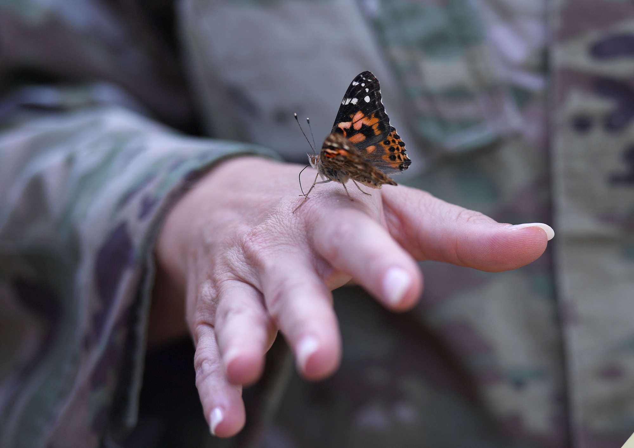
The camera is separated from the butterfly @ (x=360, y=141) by 157 mm.
